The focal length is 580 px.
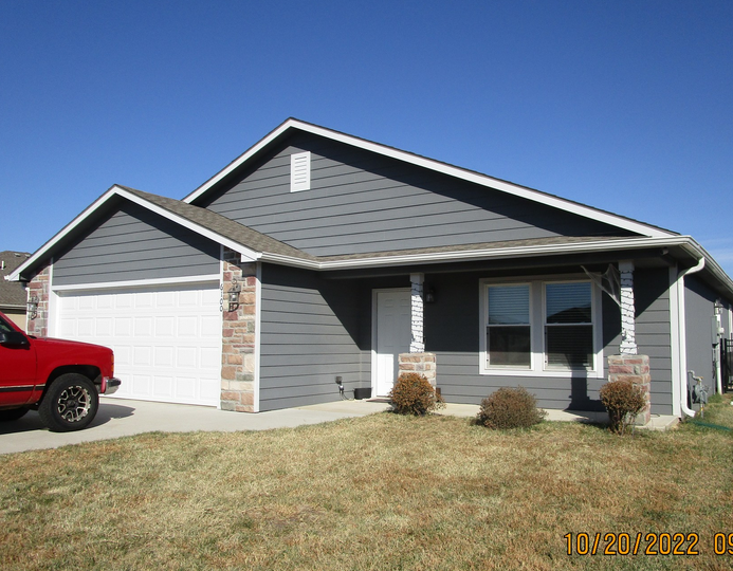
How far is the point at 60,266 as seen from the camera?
44.1 ft

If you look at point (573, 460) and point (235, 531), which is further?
point (573, 460)

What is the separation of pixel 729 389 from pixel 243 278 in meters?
14.3

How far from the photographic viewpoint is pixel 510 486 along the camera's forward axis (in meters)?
5.55

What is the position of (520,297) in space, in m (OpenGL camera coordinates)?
(2.93, -0.23, -10.95)

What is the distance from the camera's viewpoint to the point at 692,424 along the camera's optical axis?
8.95 metres

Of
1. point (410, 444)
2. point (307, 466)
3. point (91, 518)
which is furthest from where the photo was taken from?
point (410, 444)

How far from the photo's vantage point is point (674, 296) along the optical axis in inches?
376

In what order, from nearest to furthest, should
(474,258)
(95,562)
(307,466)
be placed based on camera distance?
(95,562) → (307,466) → (474,258)

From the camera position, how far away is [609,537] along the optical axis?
13.8ft

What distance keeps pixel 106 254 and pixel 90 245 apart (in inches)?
21.9

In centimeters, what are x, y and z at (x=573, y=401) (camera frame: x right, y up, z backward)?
(371, -207, -1024)

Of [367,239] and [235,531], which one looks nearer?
[235,531]

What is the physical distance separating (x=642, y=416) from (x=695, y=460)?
193 cm

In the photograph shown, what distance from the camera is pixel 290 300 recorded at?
1114cm

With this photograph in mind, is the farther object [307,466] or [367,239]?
[367,239]

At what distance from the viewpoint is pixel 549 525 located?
448 cm

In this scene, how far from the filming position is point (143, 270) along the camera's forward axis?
1218 centimetres

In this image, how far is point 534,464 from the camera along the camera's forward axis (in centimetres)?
638

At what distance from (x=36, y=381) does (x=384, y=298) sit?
273 inches

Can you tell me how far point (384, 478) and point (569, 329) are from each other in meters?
5.86

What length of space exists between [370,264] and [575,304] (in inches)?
151

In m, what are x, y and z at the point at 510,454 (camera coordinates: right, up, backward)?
(1.74, -2.04, -6.91)
